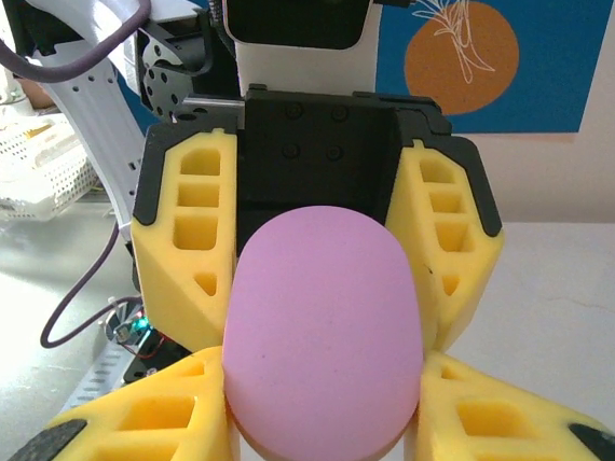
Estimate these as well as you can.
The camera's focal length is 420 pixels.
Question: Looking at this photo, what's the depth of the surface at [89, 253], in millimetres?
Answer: Its depth is about 680 mm.

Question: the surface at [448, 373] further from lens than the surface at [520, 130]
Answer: No

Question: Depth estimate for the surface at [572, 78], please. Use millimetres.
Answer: Maybe 594 mm.

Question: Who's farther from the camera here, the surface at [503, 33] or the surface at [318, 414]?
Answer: I'd go with the surface at [503, 33].

